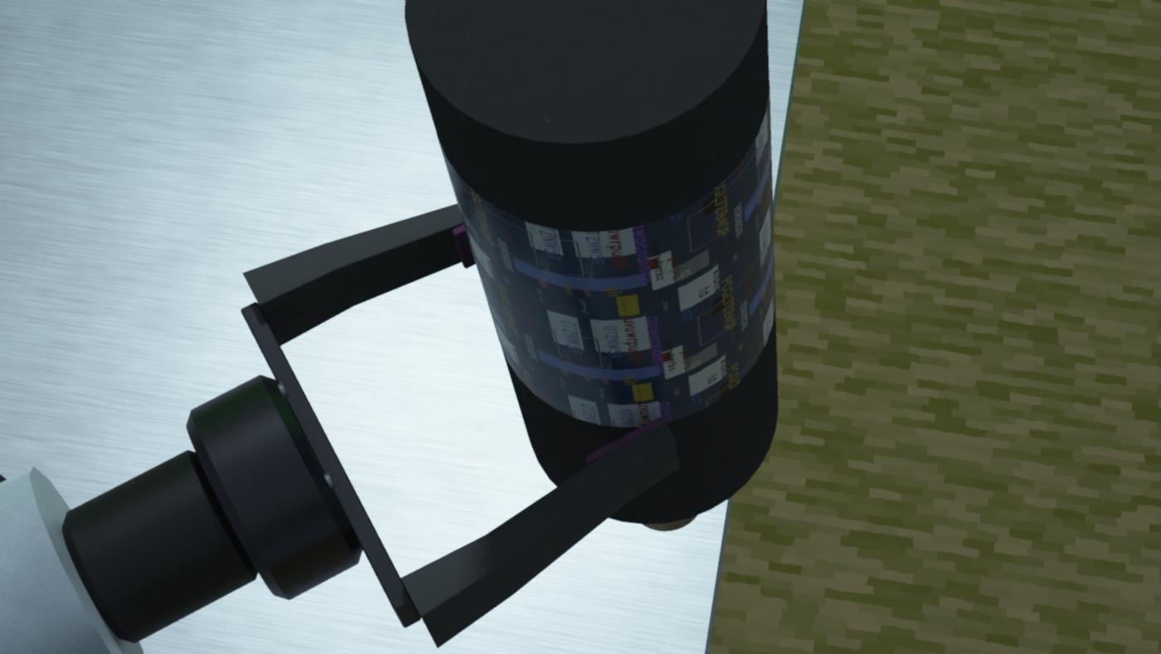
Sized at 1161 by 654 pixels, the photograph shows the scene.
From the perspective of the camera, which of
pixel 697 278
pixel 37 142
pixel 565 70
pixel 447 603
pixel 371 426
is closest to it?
pixel 565 70

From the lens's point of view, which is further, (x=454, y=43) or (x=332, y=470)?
(x=332, y=470)

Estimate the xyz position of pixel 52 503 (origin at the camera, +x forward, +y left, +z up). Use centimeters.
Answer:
(57.6, 15.8, -5.3)

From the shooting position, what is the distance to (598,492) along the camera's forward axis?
0.56 m

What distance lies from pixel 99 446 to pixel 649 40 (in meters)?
0.54

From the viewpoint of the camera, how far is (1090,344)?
1943 mm

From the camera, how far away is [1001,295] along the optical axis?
197.3cm

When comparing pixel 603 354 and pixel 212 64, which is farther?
pixel 212 64

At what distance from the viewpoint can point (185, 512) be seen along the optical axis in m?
0.56

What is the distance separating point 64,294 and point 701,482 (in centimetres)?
45.9

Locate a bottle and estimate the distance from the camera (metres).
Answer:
(619,222), 0.475 metres

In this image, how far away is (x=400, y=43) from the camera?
1051mm

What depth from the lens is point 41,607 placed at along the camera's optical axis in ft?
1.76

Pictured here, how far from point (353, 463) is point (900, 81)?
1330 millimetres

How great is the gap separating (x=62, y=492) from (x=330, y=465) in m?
0.38

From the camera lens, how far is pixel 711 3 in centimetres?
45.8

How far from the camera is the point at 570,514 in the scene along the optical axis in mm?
557

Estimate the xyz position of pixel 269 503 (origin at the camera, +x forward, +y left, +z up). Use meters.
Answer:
(0.551, 0.089, -0.051)
